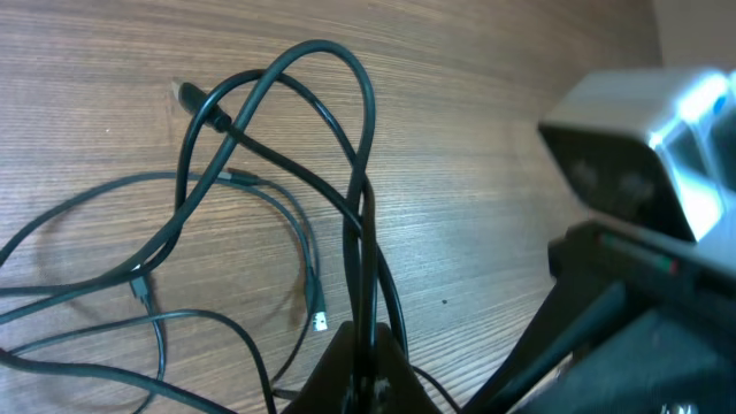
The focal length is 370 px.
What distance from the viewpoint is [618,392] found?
0.10 meters

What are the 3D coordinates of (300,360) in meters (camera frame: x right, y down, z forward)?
(-0.053, 0.118, 0.288)

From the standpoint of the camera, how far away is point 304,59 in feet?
1.04

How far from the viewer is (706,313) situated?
0.10 m

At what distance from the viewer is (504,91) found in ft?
1.53

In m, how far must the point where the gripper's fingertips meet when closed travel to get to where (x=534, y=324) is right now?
0.07

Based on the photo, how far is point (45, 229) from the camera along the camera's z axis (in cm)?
21.3

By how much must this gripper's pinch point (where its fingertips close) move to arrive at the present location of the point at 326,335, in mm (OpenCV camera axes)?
(-34, 69, 207)

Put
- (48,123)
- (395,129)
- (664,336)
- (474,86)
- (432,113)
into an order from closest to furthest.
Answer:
(664,336) → (48,123) → (395,129) → (432,113) → (474,86)

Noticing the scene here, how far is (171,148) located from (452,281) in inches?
11.10

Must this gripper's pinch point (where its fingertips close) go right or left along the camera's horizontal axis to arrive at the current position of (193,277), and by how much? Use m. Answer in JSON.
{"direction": "left", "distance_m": 0.118}

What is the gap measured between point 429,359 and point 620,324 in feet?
0.85

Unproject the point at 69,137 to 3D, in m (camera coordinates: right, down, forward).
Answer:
(-0.181, -0.043, 0.224)

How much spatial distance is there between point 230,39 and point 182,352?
228 mm

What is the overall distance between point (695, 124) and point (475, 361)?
0.36 metres

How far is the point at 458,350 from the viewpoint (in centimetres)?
37.9

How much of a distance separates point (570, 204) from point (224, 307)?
0.47m

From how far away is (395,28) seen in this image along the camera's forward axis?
37.6 cm

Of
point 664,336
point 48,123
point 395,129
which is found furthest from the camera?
point 395,129

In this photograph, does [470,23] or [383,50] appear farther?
[470,23]

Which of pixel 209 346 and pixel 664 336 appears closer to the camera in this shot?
pixel 664 336

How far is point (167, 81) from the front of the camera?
10.11 inches

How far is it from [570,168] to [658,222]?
30 mm

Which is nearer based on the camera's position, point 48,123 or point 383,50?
point 48,123

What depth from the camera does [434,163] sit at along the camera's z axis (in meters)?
0.39

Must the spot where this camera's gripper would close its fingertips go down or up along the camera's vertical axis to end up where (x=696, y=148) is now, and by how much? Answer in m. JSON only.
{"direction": "up", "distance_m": 0.047}

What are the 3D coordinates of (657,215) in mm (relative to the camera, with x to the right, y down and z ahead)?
(84, 2, 108)
